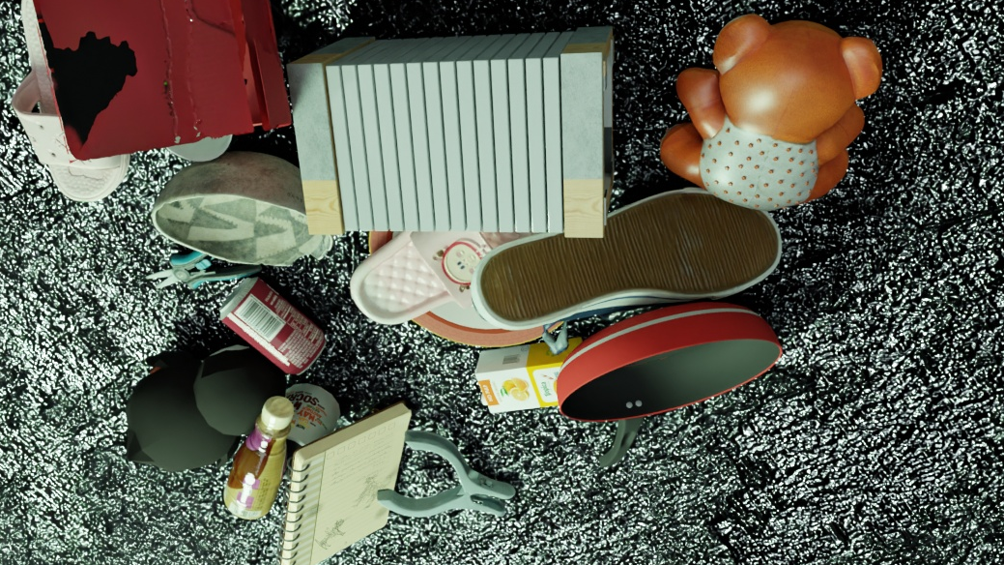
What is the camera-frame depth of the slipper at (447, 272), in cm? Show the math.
Opposite edges: (351, 296), (524, 236)
Real size across the view ≈ 18.2 cm
Size in pixels = sqrt((524 - 351)^2 + (296 - 236)^2) = 183 px
Focal length ≈ 890 px
Distance from the camera = focal length * real size / size in pixels = 890 * 18.2 / 183 = 88.5 cm
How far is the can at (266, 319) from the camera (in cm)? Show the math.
Opposite edges: (231, 292), (314, 360)
Real size across the view ≈ 12.1 cm
Size in pixels = sqrt((314 - 231)^2 + (360 - 292)^2) = 107 px
Distance from the camera = focal length * real size / size in pixels = 890 * 12.1 / 107 = 100.6 cm
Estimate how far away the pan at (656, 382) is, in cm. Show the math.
Opposite edges: (568, 417), (748, 309)
Real size across the view ≈ 21.4 cm
Size in pixels = sqrt((748 - 568)^2 + (417 - 309)^2) = 210 px
Distance from the camera = focal length * real size / size in pixels = 890 * 21.4 / 210 = 90.7 cm
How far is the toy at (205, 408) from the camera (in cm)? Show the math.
Opposite edges: (131, 393), (284, 393)
Real size across the view ≈ 17.9 cm
Size in pixels = 284 - 131 = 153 px
Distance from the camera = focal length * real size / size in pixels = 890 * 17.9 / 153 = 104.1 cm
